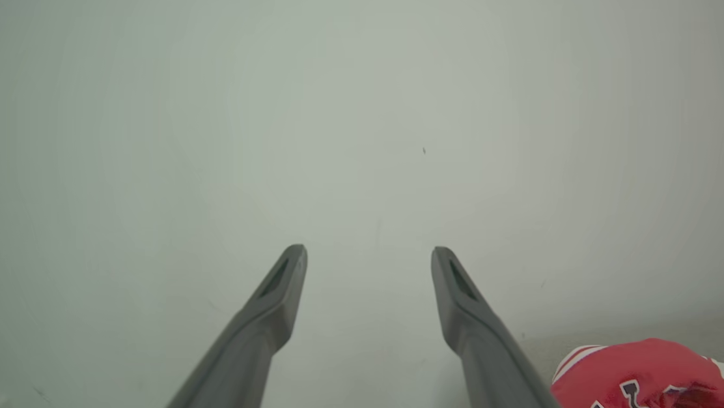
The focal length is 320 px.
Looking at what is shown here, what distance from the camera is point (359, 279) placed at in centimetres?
54.1

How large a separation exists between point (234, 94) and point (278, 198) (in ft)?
0.55

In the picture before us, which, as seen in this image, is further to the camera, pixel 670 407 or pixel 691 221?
pixel 691 221

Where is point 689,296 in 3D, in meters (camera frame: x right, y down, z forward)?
(0.568, 0.157, 0.495)

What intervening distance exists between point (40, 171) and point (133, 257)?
0.698ft

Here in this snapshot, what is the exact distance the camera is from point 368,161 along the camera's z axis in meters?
0.50

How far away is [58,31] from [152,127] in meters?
0.20

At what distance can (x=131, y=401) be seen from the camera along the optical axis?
631 millimetres

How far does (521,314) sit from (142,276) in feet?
2.25

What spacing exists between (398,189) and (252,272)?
292 millimetres

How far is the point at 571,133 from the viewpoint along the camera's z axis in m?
0.47

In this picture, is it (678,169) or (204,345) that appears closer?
(678,169)

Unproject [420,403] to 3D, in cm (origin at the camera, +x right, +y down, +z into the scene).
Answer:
(11.3, 39.2, 58.1)

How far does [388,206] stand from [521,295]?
0.28m

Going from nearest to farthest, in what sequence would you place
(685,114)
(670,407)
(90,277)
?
(670,407) → (685,114) → (90,277)

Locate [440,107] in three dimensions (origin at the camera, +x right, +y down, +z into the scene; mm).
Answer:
(116, -142, 479)

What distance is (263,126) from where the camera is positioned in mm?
507

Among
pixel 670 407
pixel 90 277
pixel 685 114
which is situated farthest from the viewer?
pixel 90 277

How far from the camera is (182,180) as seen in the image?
1.752 feet

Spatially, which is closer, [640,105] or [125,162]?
[640,105]

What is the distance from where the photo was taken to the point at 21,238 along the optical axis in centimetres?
58.0

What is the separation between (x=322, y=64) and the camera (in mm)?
483

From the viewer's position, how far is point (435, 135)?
488mm
